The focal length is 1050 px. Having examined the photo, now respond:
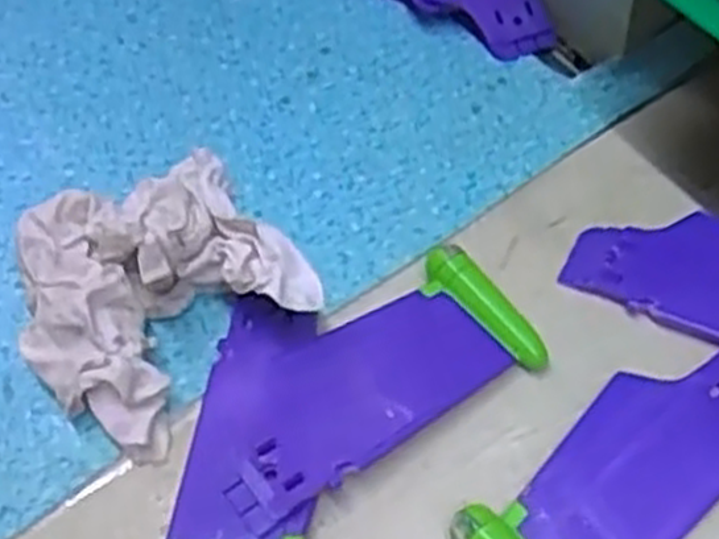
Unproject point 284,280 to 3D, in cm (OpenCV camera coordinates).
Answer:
(-1.9, 0.3, 26.9)

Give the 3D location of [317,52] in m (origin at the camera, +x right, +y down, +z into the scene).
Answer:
(-0.014, -0.073, 0.353)

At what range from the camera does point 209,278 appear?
28.7 centimetres

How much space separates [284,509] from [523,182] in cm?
12.7

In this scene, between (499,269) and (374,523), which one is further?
(499,269)

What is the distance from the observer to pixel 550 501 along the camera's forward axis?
25.2 cm

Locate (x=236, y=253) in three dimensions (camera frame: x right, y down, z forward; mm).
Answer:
(-32, -4, 274)

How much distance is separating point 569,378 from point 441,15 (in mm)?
138

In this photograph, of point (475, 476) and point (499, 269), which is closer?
point (475, 476)

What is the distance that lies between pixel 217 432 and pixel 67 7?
0.181 metres

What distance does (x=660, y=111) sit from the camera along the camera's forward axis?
1.090ft

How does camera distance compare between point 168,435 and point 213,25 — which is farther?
point 213,25

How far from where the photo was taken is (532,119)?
33.1cm

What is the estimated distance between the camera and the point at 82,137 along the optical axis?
1.113 ft

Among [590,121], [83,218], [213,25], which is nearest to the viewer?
[83,218]

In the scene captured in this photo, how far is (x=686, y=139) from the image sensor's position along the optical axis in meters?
0.326

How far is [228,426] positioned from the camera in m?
0.270

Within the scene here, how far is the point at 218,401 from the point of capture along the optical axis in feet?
0.912

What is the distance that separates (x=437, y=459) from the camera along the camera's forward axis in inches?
10.51

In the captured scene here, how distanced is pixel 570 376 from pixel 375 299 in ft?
0.189

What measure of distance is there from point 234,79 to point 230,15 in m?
0.034

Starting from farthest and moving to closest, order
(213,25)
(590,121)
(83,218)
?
(213,25) → (590,121) → (83,218)

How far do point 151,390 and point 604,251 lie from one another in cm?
13.1
